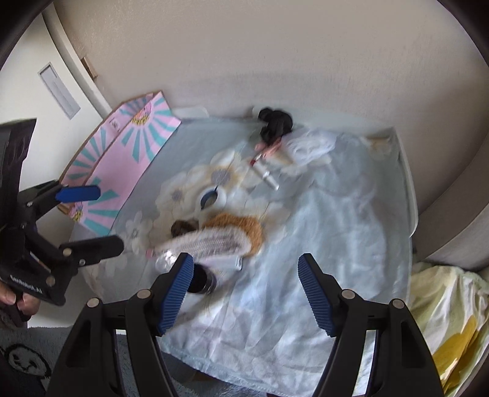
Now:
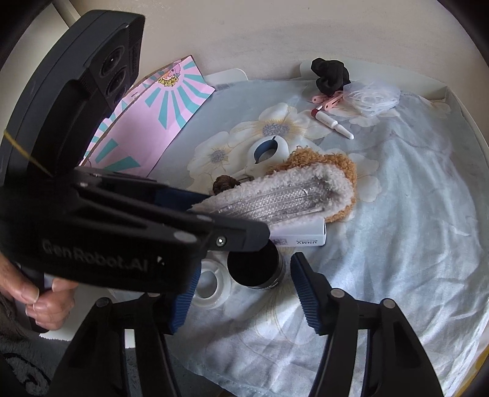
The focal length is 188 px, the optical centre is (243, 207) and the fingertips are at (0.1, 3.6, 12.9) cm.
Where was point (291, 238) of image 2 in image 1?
[218, 265]
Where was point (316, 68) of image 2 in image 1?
[262, 118]
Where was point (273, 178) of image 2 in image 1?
[204, 231]
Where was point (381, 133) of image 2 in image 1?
[302, 184]
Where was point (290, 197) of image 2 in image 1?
[215, 243]
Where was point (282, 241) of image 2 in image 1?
[213, 266]
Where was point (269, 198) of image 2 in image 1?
[202, 243]
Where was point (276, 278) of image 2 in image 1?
[208, 288]
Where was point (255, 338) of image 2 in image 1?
[198, 325]
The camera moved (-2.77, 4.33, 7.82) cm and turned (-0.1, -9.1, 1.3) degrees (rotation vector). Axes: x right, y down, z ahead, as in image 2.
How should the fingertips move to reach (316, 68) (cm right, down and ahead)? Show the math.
Match in image 1: (262, 118)
Lens distortion: too large to triangulate
Depth by eye ≈ 18.6 cm
Right of the camera ≈ 9.8 cm
Down from the camera ≈ -18.6 cm
From the fingertips = (right, down, depth) − fingertips = (9.8, -18.6, 18.6) − (0.1, 3.6, 12.9) = (9.7, -22.2, 5.7) cm
If I closed now, would that point be between the fingertips? no
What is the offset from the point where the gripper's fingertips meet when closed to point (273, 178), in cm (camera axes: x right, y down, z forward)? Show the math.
Match in image 1: (204, 231)
Lens distortion: small
Without the rotation = (204, 231) rotated by (0.1, 9.1, -1.3) degrees = (235, 231)
Parallax in y = 231 − 178 = 53 px
Pixels from centre = 231 − 207 = 24 px
Depth = (focal length × move down − pixels from centre × move ahead) ÷ parallax = (188 × 4.33 − 24 × 7.82) ÷ 53 = (814.04 − 187.68) ÷ 53 = 626.36 ÷ 53 = 11.8 cm
Right of the camera = (x − centre x) × depth ÷ focal length = (273 − 243) × 11.8 ÷ 188 = 1.9 cm
Down from the camera = (y − centre y) × depth ÷ focal length = (178 − 207) × 11.8 ÷ 188 = -1.8 cm
From the fingertips = (right, down, depth) − fingertips = (1.9, -1.8, 11.8) − (0.1, 3.6, 12.9) = (1.8, -5.4, -1.1) cm
If I closed now, would that point be between the fingertips? no
